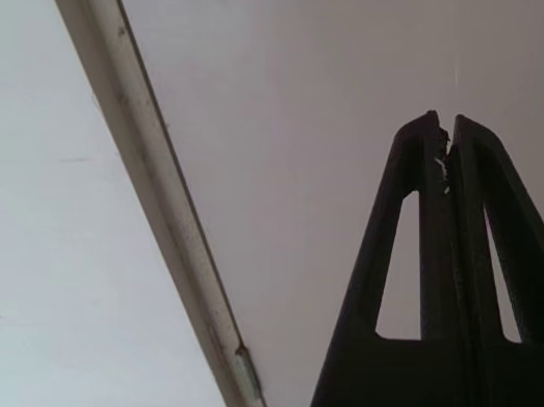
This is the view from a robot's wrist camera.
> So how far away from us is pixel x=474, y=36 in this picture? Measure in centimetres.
~51.5 cm.
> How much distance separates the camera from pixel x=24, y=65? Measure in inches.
~22.0 in.
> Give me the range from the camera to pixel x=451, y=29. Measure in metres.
~0.514 m.
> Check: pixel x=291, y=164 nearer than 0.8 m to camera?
Yes.
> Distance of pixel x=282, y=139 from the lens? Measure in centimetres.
~61.0 cm.
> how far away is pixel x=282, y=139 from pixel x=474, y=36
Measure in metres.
~0.193 m.
